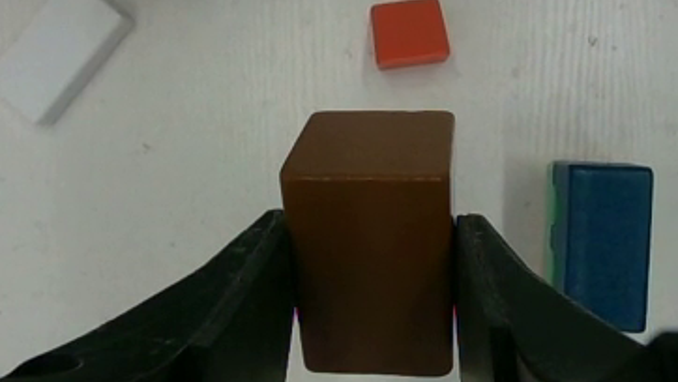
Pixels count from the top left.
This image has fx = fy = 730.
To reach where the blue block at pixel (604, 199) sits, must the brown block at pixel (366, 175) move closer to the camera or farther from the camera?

farther

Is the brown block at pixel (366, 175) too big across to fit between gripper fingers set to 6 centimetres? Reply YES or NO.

NO

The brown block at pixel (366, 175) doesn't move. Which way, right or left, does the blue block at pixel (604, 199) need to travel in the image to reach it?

left

